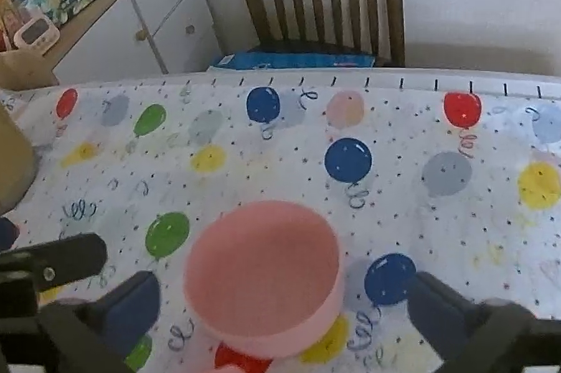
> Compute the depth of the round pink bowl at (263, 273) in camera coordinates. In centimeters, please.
About 33.9 centimetres
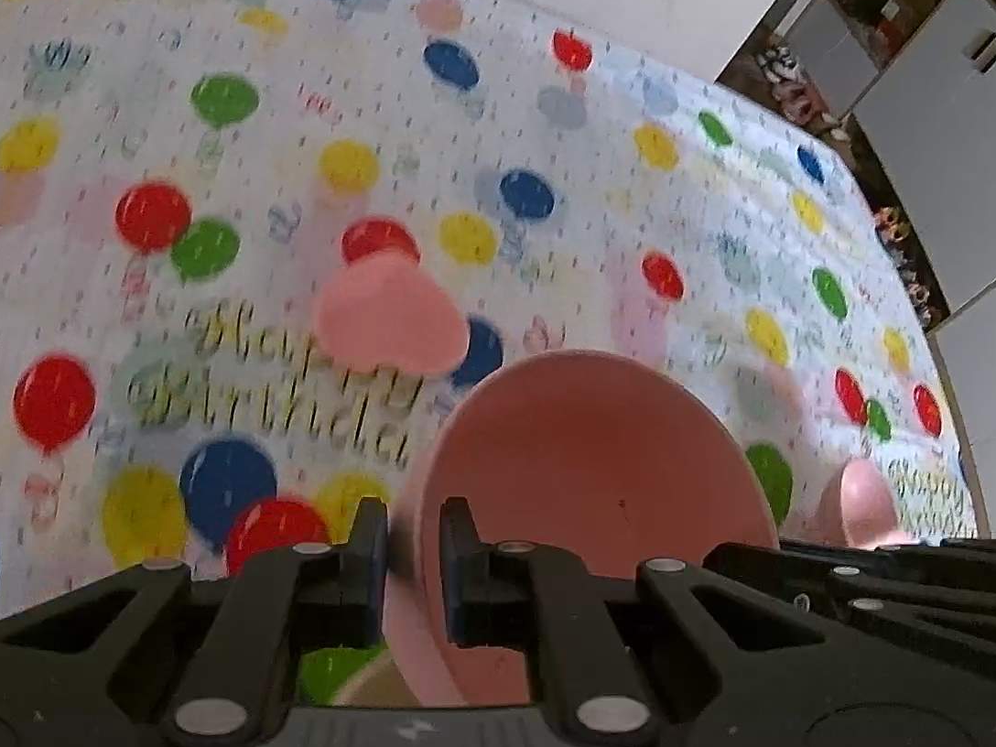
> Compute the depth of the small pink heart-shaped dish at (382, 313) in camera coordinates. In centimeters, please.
About 33.7 centimetres
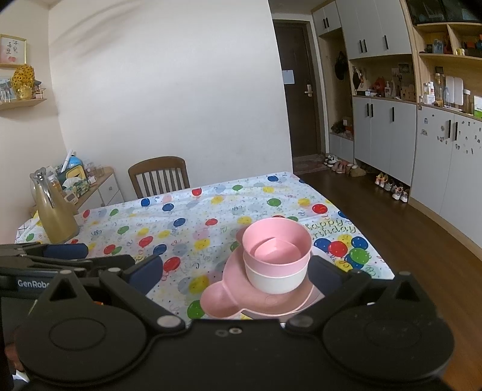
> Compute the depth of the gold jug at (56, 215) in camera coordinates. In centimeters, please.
About 61.3 centimetres
